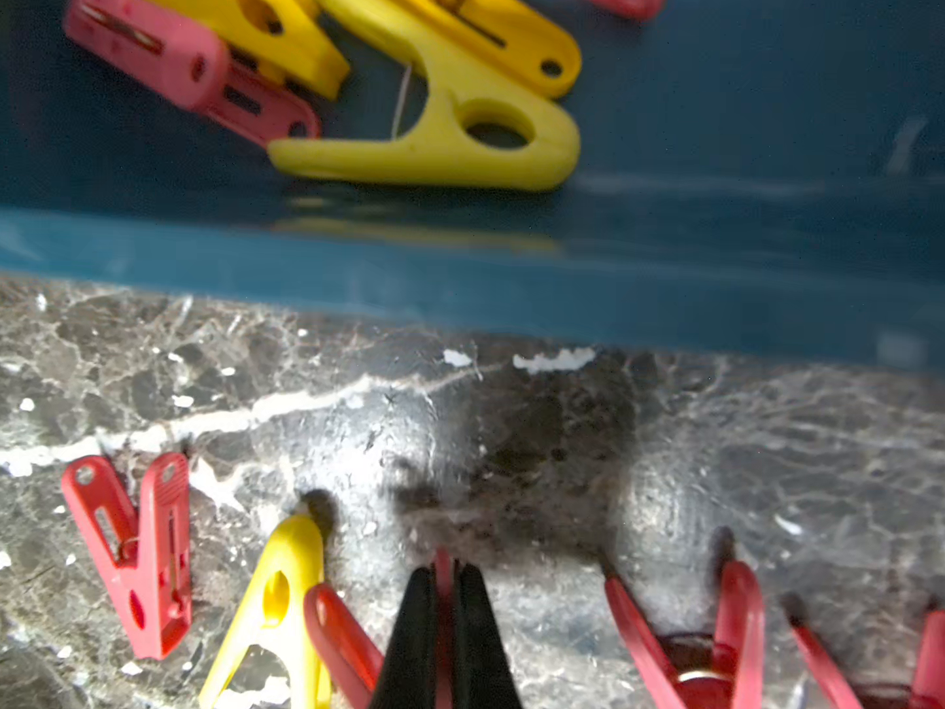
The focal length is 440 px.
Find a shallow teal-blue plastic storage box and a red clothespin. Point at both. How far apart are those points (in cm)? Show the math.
Shallow teal-blue plastic storage box: pixel (816, 195), depth ~ 7.9 cm
Red clothespin: pixel (154, 43), depth ~ 8.1 cm
Offset in the image plane ~ 12.4 cm
Depth offset = 8.1 - 7.9 = 0.2 cm
Total distance = sqrt(offset in the image plane**2 + depth offset**2) = sqrt(12.4**2 + 0.2**2) = 12.4 cm
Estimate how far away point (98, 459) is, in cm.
12.6
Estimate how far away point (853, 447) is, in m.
0.091
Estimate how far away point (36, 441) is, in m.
0.133
